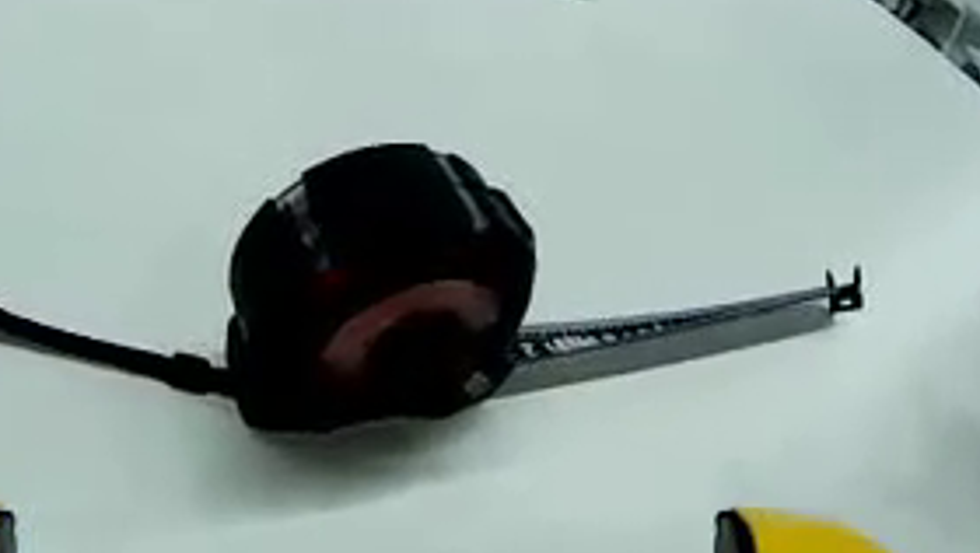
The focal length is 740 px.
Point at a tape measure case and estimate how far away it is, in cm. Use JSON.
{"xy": [379, 288], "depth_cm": 17.8}
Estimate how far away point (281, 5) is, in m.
0.436
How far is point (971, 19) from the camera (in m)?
3.965
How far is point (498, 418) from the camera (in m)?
0.243
